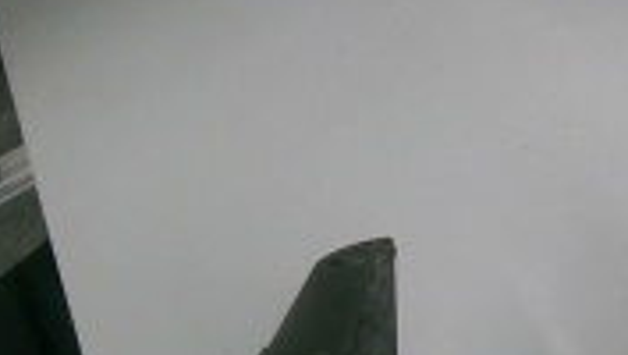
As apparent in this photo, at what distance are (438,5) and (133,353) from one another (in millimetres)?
134

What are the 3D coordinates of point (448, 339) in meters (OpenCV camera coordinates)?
(0.032, 0.038, 0.179)

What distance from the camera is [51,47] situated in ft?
0.998

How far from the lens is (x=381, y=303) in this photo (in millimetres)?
94

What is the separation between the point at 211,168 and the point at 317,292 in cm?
15.5

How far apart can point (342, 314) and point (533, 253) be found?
4.34 inches

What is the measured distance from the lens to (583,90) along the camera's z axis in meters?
0.203

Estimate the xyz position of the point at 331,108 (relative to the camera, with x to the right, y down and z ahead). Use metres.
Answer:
(0.006, -0.020, 0.235)

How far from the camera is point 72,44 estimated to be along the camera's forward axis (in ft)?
0.986

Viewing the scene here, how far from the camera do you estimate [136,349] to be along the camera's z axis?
0.709 feet

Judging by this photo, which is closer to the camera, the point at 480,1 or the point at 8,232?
the point at 480,1

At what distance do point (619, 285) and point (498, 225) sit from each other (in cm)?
3.5

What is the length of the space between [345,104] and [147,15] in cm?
9.5

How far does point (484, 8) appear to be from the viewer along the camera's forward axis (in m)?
0.234

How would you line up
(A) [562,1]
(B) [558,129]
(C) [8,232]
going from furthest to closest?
(C) [8,232]
(A) [562,1]
(B) [558,129]

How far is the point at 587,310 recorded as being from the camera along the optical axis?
0.551 feet

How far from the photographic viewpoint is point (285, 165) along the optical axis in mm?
230

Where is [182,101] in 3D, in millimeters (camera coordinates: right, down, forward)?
(-39, -23, 263)

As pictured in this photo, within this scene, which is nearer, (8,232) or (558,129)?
(558,129)

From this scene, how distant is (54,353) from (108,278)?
31 mm

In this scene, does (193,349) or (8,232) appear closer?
(193,349)

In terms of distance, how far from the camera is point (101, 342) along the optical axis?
222mm

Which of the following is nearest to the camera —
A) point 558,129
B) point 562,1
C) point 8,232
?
point 558,129
